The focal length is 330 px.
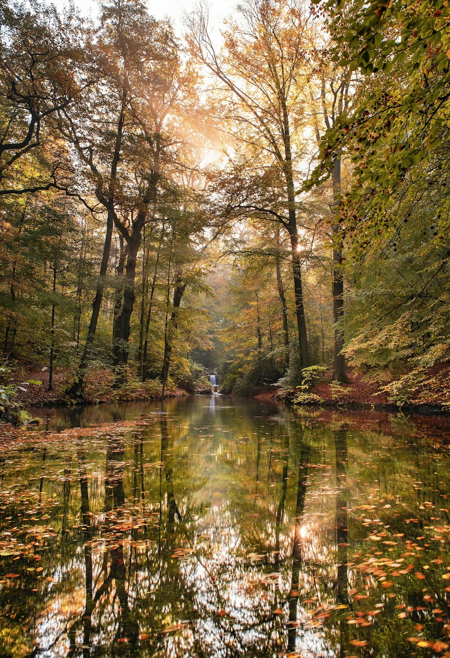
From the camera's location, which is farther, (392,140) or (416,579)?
(392,140)

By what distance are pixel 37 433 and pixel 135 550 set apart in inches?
229

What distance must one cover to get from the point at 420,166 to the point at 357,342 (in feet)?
19.0

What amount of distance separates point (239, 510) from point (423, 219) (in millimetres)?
6202

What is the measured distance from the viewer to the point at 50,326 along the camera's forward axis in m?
13.0

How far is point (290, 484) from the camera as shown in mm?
4418

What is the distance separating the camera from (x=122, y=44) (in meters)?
13.6

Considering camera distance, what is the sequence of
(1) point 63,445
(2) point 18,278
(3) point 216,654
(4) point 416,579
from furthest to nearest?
(2) point 18,278 > (1) point 63,445 > (4) point 416,579 > (3) point 216,654

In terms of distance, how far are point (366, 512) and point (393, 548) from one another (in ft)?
2.48

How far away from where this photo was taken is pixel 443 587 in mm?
2164

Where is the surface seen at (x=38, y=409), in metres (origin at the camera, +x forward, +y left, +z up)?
(12.01, 6.74, -2.89)

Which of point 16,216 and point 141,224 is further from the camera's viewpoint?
point 141,224

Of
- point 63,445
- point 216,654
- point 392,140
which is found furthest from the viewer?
point 63,445

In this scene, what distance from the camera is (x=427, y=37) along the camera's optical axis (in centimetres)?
199

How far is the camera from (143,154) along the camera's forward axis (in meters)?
15.0

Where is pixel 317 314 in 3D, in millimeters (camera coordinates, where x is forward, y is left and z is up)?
(21812, -6057, 973)

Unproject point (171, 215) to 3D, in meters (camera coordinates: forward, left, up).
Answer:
(16.78, 2.71, 5.71)

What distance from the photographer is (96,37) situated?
44.0 feet

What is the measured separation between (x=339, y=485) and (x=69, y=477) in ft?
11.8

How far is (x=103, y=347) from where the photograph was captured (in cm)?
1681

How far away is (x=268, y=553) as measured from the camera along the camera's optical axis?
2.74 m

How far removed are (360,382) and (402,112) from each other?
44.1ft

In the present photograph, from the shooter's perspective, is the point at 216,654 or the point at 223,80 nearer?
the point at 216,654
